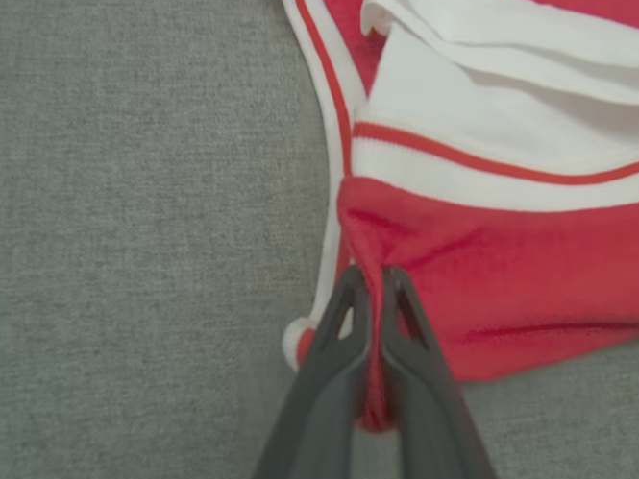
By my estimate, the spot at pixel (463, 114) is 134 millimeters from the camera.
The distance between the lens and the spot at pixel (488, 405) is 125 millimeters.
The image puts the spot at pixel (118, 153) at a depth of 137 millimeters.
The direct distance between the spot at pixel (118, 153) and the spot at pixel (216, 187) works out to 29 millimeters.
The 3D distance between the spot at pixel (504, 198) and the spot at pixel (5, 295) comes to 134 millimeters.
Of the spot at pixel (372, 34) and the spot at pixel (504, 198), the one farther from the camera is the spot at pixel (372, 34).
